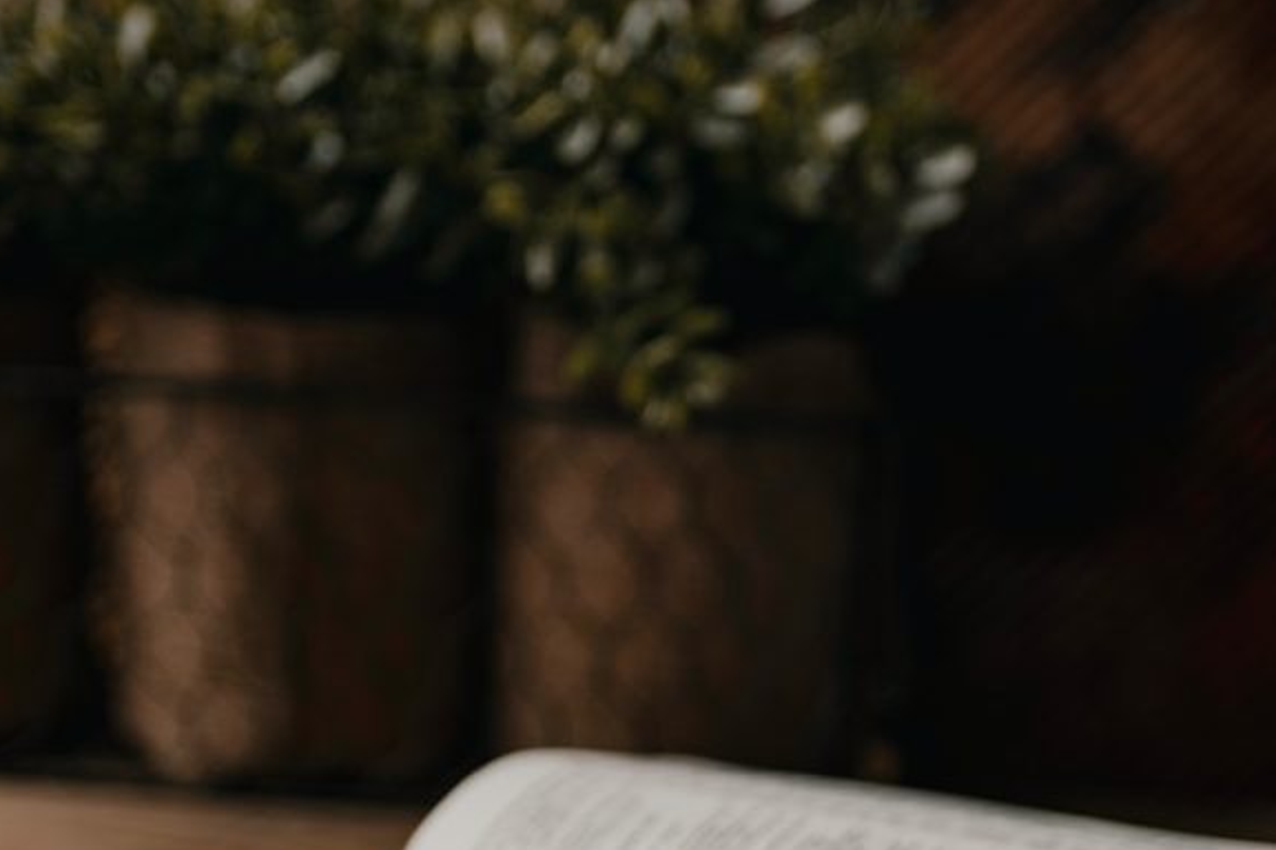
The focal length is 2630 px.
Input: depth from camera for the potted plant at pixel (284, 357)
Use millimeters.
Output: ~672 mm.
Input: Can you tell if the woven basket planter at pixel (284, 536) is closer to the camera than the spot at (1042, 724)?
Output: Yes.
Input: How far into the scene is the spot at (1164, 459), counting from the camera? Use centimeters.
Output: ~77.2 cm.
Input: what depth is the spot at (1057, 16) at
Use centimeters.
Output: ~75.4 cm.
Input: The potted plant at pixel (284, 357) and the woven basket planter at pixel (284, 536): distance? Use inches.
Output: ~1.8 in.
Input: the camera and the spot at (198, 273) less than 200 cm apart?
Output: Yes.
